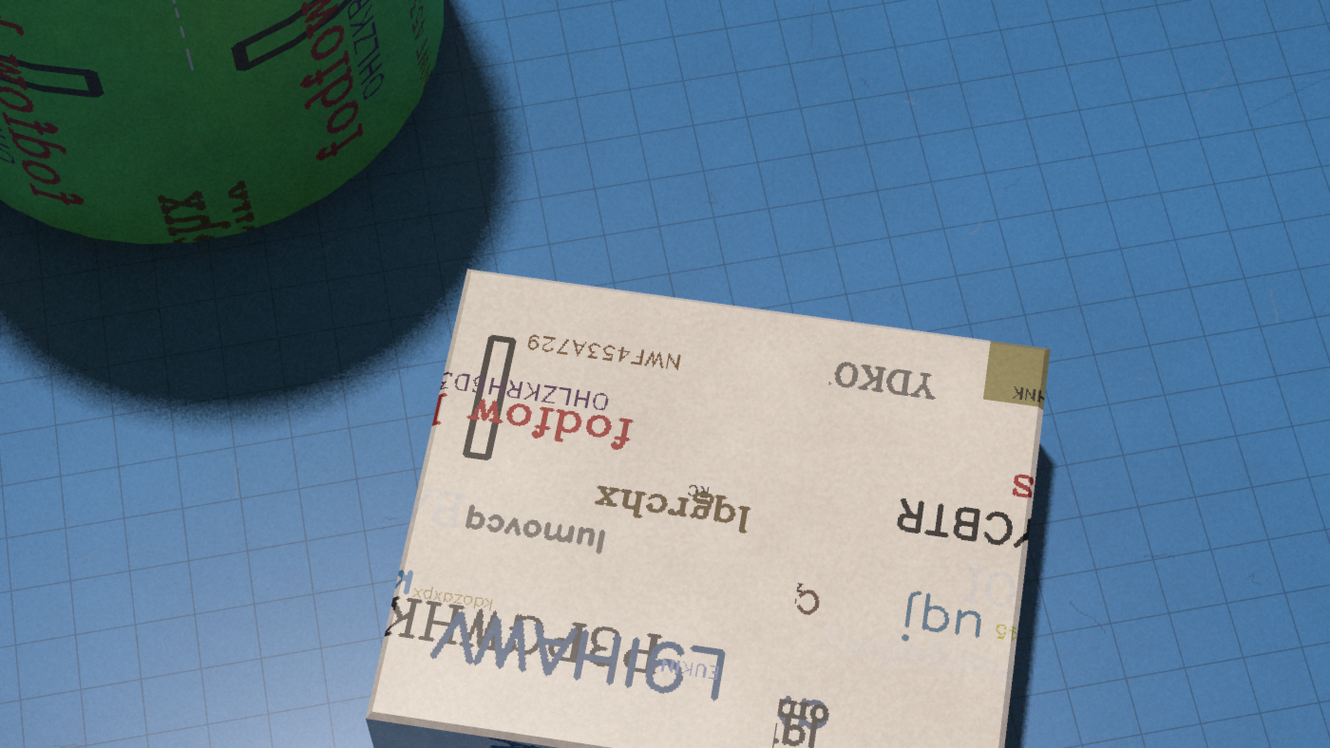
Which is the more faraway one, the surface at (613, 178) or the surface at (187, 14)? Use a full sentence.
Between the surface at (613, 178) and the surface at (187, 14), the object deeper in the scene is the surface at (613, 178).

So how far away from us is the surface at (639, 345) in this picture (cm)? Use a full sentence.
Relative to the camera, the surface at (639, 345) sits at a depth of 40.6 cm.

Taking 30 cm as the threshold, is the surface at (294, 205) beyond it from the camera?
yes

